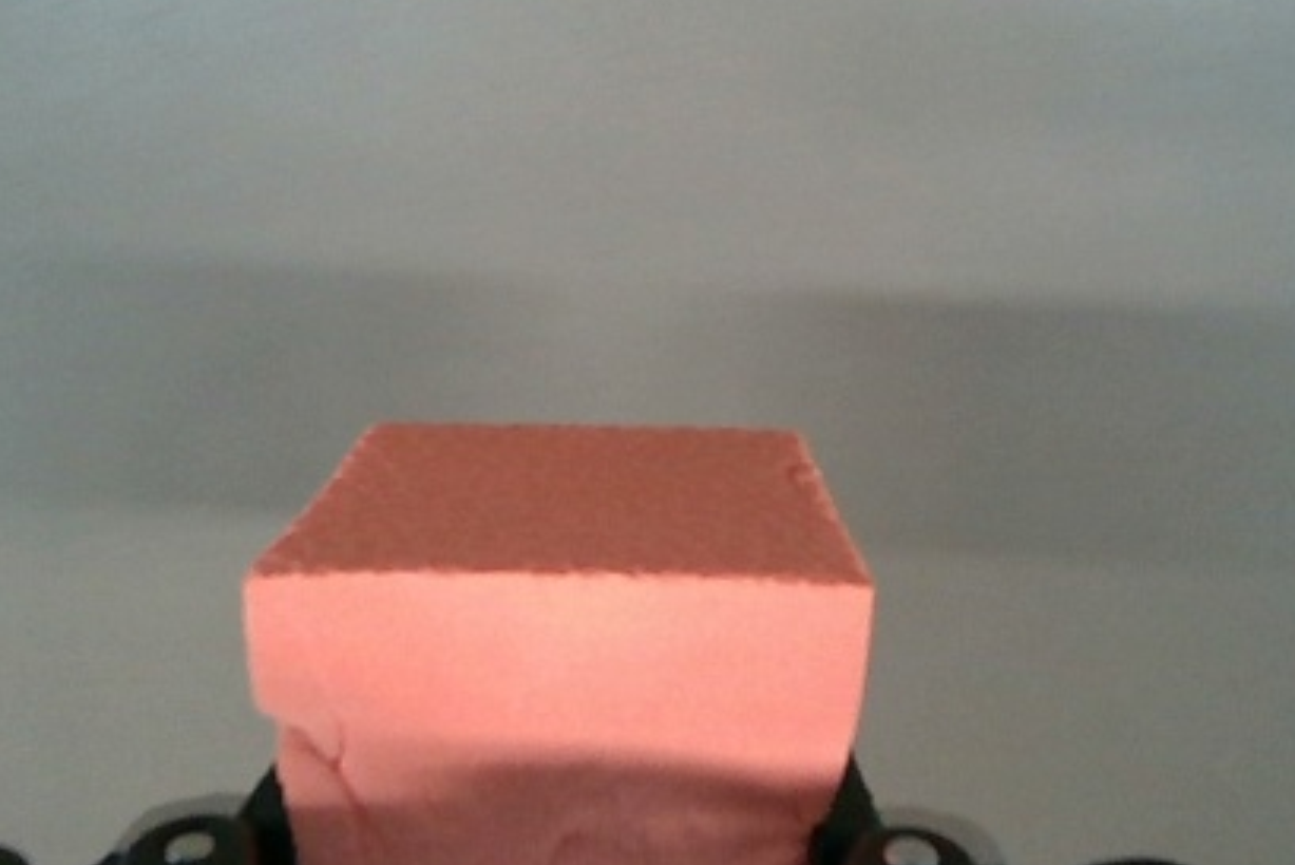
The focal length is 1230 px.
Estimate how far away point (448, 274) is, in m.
0.300
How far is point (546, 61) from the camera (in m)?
0.285
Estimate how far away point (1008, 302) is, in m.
0.292
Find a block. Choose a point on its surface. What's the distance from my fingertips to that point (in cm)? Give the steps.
Where the fingertips would meet: at (578, 785), depth ≈ 16.4 cm
Block: at (558, 657), depth ≈ 12.1 cm
Forward = object depth - fingertip depth = 12.1 - 16.4 = -4.3 cm
Right of the fingertips ≈ 0.1 cm
Down from the fingertips ≈ -2.9 cm
Total distance = √(forward² + right² + down²) = √((-4.3)² + 0.1² + (-2.9)²) = 5.2 cm
